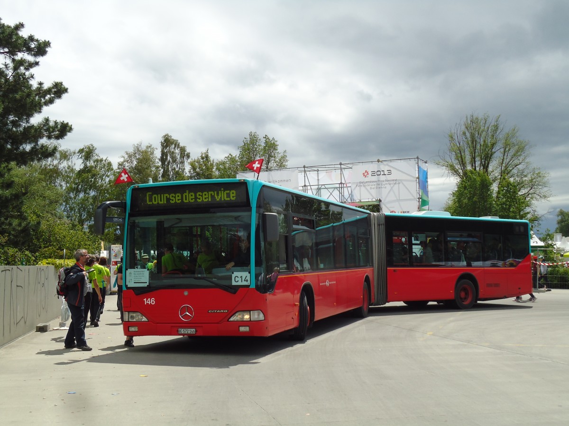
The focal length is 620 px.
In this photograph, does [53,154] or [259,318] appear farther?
[53,154]

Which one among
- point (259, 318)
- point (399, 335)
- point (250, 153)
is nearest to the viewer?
point (259, 318)

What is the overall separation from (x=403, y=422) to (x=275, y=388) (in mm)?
2160

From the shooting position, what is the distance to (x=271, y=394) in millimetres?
7332

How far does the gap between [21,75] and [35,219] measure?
7.81m

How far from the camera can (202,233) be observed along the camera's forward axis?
34.9 feet

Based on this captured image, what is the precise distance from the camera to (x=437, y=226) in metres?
19.9

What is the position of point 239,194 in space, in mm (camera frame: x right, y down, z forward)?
(-764, -311, 10547)

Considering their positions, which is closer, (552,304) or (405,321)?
(405,321)

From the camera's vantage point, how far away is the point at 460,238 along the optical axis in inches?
796

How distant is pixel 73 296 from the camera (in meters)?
11.5

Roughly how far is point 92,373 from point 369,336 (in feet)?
21.0

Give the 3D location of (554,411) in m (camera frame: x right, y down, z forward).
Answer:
(2.79, 2.06, 6.41)

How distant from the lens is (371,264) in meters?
18.7

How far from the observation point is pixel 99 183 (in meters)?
71.8

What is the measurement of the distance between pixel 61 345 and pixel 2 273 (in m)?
1.87

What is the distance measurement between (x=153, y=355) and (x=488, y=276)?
13260 mm

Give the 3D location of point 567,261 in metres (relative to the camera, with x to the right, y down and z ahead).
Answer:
(17.87, 3.10, 39.09)

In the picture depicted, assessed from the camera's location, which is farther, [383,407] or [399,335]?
[399,335]

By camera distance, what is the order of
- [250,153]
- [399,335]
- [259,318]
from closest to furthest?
1. [259,318]
2. [399,335]
3. [250,153]

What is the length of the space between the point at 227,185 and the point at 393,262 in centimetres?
995

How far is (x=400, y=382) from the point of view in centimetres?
808

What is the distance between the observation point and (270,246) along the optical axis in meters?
10.7
